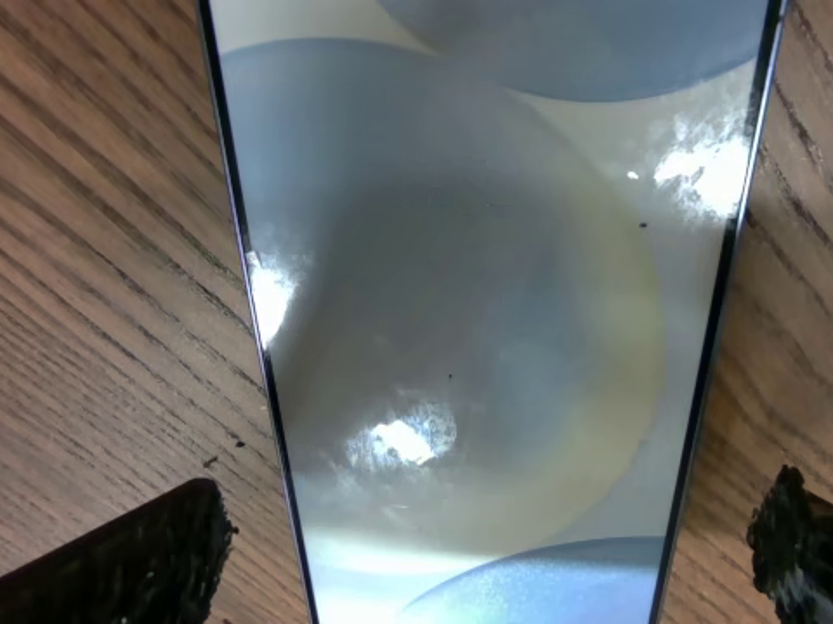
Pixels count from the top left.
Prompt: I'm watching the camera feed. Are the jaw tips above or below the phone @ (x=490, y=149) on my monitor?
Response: Below

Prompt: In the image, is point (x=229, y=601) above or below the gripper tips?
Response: Below

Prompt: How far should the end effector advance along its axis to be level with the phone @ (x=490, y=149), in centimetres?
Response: Approximately 1.5 cm

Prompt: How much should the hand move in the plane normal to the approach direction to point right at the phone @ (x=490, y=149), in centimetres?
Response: Left by 0.1 cm, up by 5.7 cm

